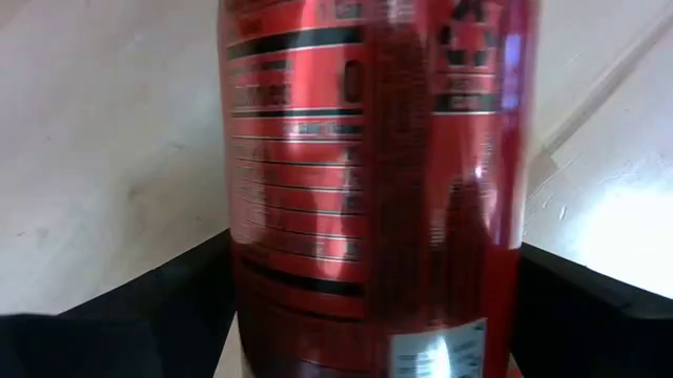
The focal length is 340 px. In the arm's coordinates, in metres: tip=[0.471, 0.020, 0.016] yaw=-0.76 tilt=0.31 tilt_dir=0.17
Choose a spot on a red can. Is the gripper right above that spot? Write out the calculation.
Red can: pixel (376, 93)
Where the gripper would land: (368, 244)
Offset right in the picture ≈ -0.011 m (measured in the arm's xy plane; from this camera angle, the point appears right of the landing spot)
Offset up in the picture ≈ 0.041 m
Picture right, in the arm's axes = (cos(yaw), sin(yaw)) = (cos(-0.76), sin(-0.76)) = (0.725, -0.689)
Picture up, in the arm's axes = (-sin(yaw), cos(yaw)) = (0.689, 0.725)
Move = offset right × picture right + offset up × picture up = -0.011 × (0.725, -0.689) + 0.041 × (0.689, 0.725) = (0.020, 0.037) m
New position = tip + move = (0.471, 0.020) + (0.020, 0.037) = (0.491, 0.057) m
Distance to move = √(0.020² + 0.037²) = 0.042 m
Lined up (within 0.02 m)? 0.042 ≥ 0.02, so no
